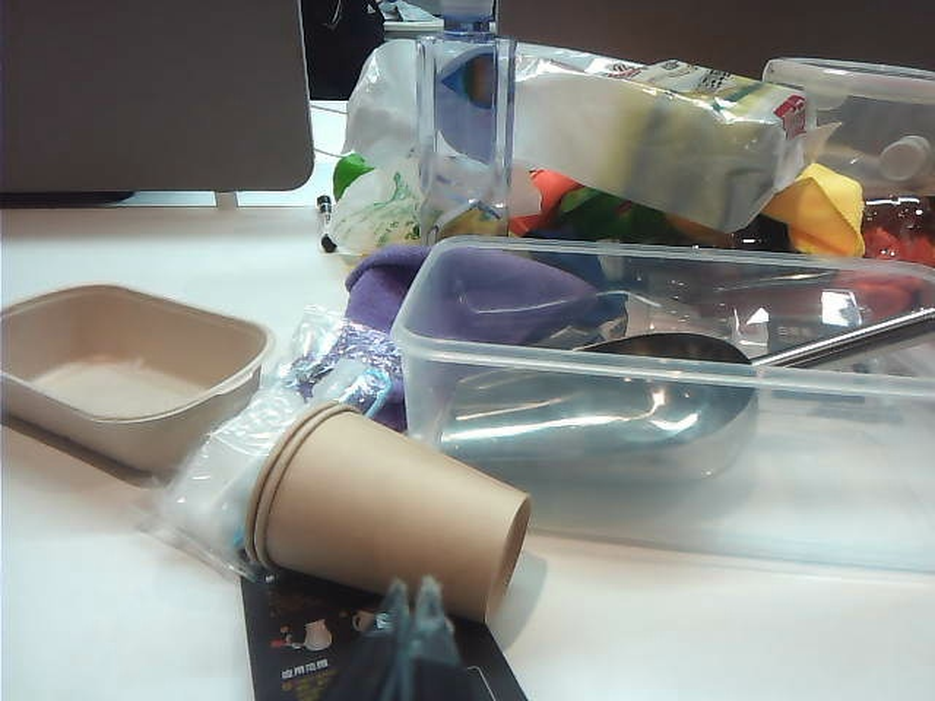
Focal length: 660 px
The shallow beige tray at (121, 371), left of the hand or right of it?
Left.

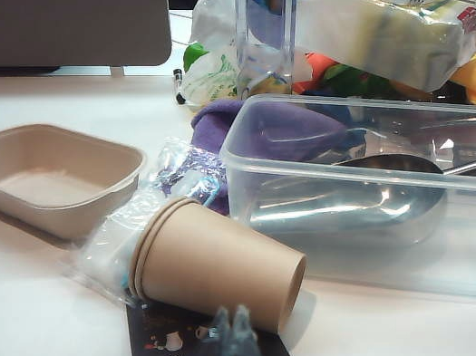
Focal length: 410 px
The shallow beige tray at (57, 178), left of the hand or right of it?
Left.

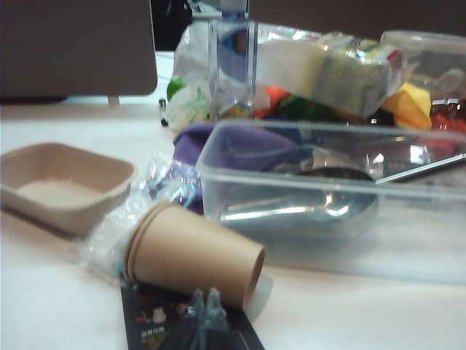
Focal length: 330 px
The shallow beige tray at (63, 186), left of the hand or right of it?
Left.

